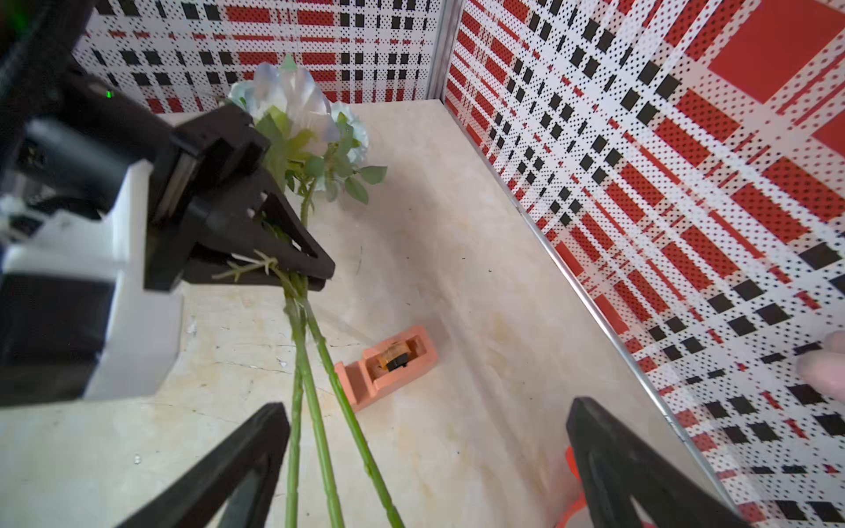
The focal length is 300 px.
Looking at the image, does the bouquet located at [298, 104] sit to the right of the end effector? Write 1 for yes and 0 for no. 0
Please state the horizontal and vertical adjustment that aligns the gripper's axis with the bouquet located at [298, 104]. Left 4.1 inches and up 3.4 inches.
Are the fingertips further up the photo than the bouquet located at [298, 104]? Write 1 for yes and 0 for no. 0.
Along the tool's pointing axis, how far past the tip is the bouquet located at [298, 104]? 7.8 inches.
